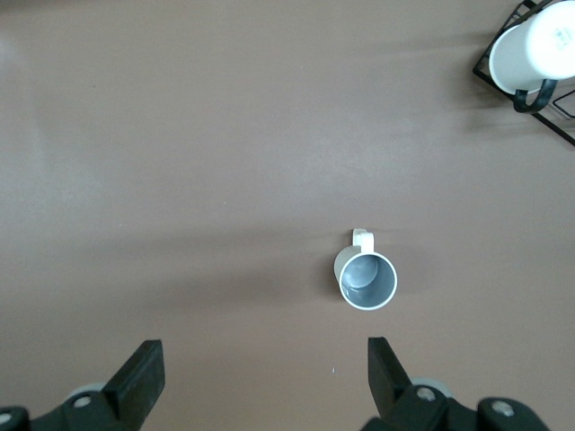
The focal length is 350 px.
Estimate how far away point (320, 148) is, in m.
0.569
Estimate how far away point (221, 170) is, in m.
0.575
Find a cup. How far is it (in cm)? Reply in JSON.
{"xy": [532, 56], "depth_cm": 42.3}
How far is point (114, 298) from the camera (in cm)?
59.6
